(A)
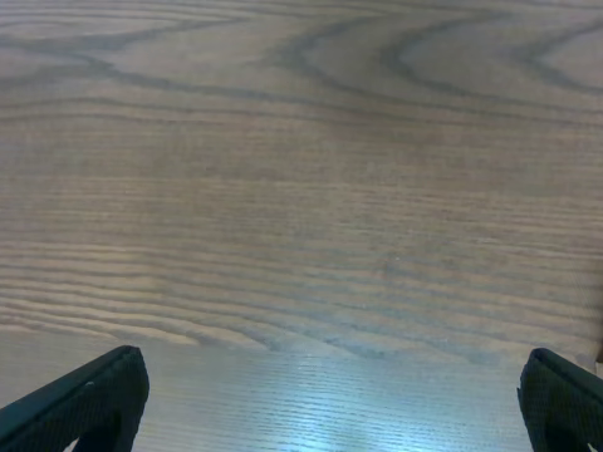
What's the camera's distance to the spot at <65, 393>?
0.073m, roughly.
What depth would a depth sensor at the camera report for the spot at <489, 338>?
It's roughly 0.309m from the lens.
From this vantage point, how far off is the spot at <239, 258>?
The spot at <239, 258> sits about 0.352m away.
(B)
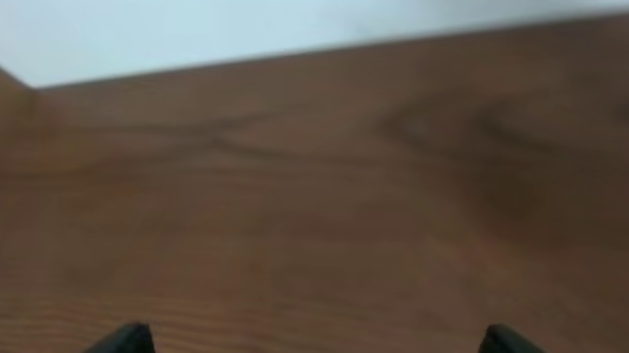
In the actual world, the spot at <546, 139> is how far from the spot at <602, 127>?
It comes to 0.042m.
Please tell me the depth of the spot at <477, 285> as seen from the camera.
It's roughly 0.375m from the lens.
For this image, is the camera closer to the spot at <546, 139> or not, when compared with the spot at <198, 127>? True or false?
true
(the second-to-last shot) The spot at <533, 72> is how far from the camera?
Maybe 0.320m.
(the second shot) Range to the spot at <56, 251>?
Close to 0.545m.
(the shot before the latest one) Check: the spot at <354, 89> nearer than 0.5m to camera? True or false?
true
